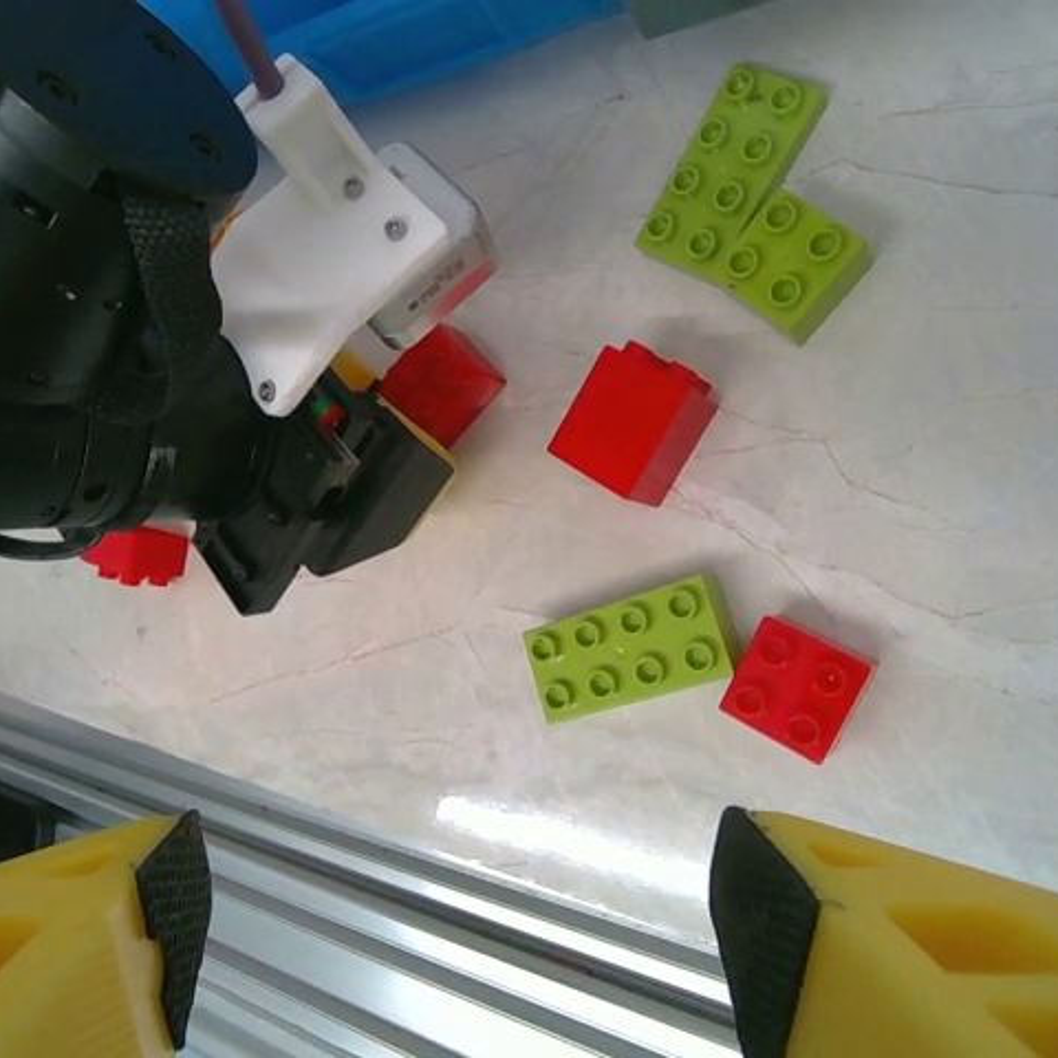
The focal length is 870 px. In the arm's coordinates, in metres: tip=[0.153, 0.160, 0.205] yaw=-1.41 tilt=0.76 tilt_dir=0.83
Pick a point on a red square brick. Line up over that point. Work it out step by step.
Red square brick: at (799, 684)
Spot straight below the gripper: (777, 716)
Offset right in the picture: about 0.007 m
Offset up in the picture: about 0.009 m
Picture right, in the arm's axes = (cos(yaw), sin(yaw)) = (cos(-1.41), sin(-1.41)) = (0.160, -0.987)
Picture up, in the arm's axes = (-sin(yaw), cos(yaw)) = (0.987, 0.160)
Move = offset right * picture right + offset up * picture up = 0.007 * (0.160, -0.987) + 0.009 * (0.987, 0.160) = (0.010, -0.005) m
Target = tip + move = (0.153, 0.160) + (0.010, -0.005) = (0.163, 0.155) m
Distance to move = sqrt(0.010^2 + (-0.005)^2) = 0.011 m
Lined up already (within 0.02 m)? 0.011 < 0.02, so yes
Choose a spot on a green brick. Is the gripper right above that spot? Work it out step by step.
Green brick: at (631, 646)
Spot straight below the gripper: (777, 716)
Offset right in the picture: about -0.042 m
Offset up in the picture: about 0.020 m
Picture right, in the arm's axes = (cos(yaw), sin(yaw)) = (cos(-1.41), sin(-1.41)) = (0.160, -0.987)
Picture up, in the arm's axes = (-sin(yaw), cos(yaw)) = (0.987, 0.160)
Move = offset right * picture right + offset up * picture up = -0.042 * (0.160, -0.987) + 0.020 * (0.987, 0.160) = (0.013, 0.045) m
Target = tip + move = (0.153, 0.160) + (0.013, 0.045) = (0.166, 0.205) m
Distance to move = sqrt(0.013^2 + 0.045^2) = 0.047 m
Lined up (within 0.02 m)? 0.047 >= 0.02, so no
